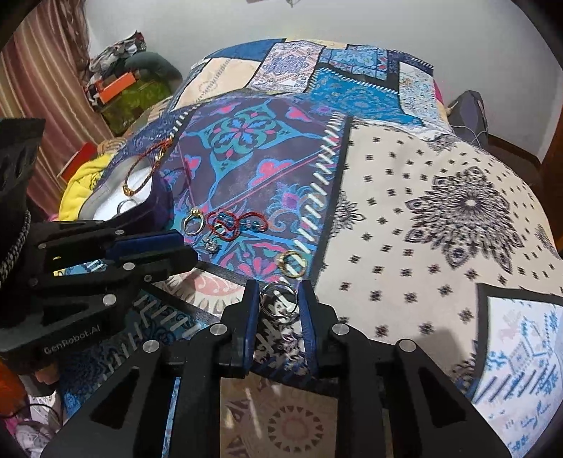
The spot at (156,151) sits 24.3 centimetres from the camera.
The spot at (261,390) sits 9.8 centimetres from the camera.
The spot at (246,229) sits 16.8 centimetres from the camera.
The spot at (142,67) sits 101.5 centimetres from the camera.
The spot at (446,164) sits 15.3 centimetres from the camera.
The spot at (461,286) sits 7.8 centimetres from the camera.
